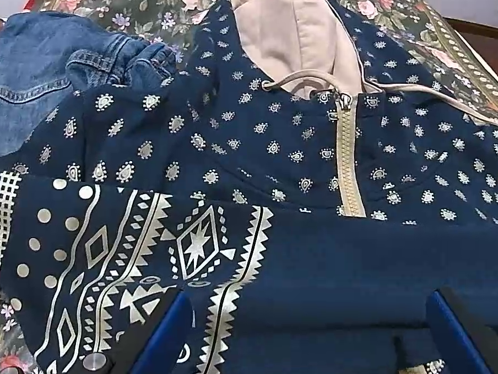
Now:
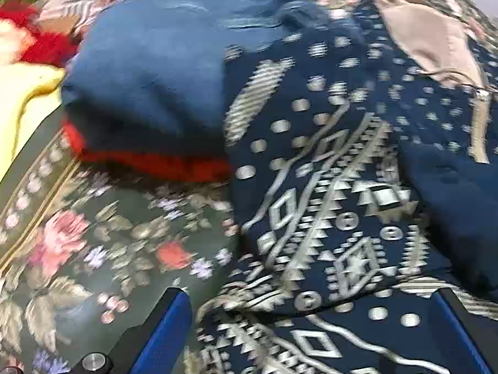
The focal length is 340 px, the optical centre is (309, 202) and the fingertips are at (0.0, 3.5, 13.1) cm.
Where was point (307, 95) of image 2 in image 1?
[49, 201]
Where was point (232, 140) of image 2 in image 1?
out of view
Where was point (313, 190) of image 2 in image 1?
[82, 309]
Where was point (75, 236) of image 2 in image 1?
out of view
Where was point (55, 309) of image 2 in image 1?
out of view
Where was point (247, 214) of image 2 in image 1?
[36, 342]
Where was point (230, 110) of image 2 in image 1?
out of view
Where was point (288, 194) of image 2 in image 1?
[64, 315]
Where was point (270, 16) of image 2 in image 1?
[63, 73]
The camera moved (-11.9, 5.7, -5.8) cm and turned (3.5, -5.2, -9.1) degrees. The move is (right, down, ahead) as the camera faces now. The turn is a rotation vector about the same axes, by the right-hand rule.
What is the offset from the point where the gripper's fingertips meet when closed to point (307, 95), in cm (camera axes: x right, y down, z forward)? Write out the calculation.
In image 1: (49, 201)
Lens distortion: too large to triangulate
Depth by eye ≈ 21.3 cm
Right of the camera ≈ -0.1 cm
Down from the camera ≈ -6.9 cm
Offset = (right, down, depth) − fingertips = (-0.1, -6.9, 21.3) − (0.0, 3.5, 13.1) = (-0.1, -10.4, 8.2) cm
Is that point where the fingertips would close? no
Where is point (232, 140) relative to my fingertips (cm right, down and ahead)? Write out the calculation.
In image 1: out of view, so can't triangulate
Depth by eye ≈ 19.6 cm
Right of the camera ≈ -4.6 cm
Down from the camera ≈ -3.7 cm
Offset = (right, down, depth) − fingertips = (-4.6, -3.7, 19.6) − (0.0, 3.5, 13.1) = (-4.6, -7.2, 6.5) cm
Is that point where the fingertips would close? no
